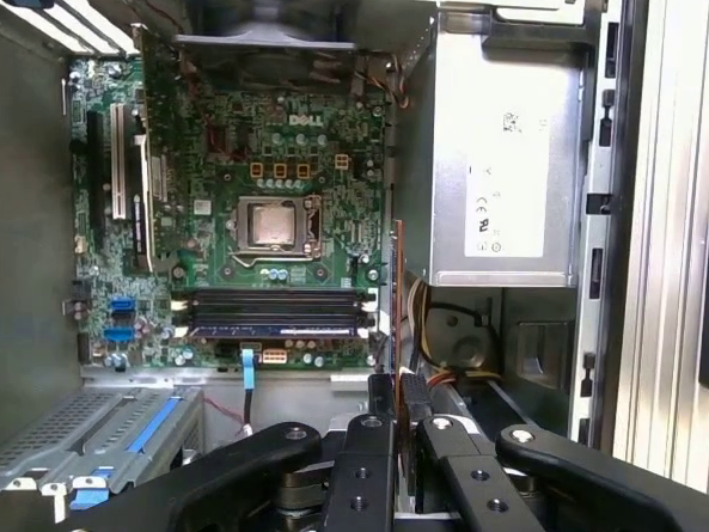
How much more distant from the viewpoint is pixel column 697, row 261 than pixel column 578, row 190? (in cm) A rough figure will do. Number only. Answer: 17
Report the depth value at the motherboard at column 274, row 151. (in cm) A rough figure will do. Number only. Answer: 38
Can you tell if pixel column 347, row 197 is closer to the camera than pixel column 384, row 479? Return a boolean. Answer: false
How much farther from the camera is pixel column 355, row 356 than pixel column 12, row 132? (in cm) A rough figure will do. Number only. Answer: 10
How far apart are the motherboard at column 274, row 151 and pixel column 347, row 197 in real space, point to point? (in cm) A rough figure will do. Number only. Answer: 7
depth from camera for pixel column 392, row 132
(in cm) A rough figure will do. Number only. Answer: 39
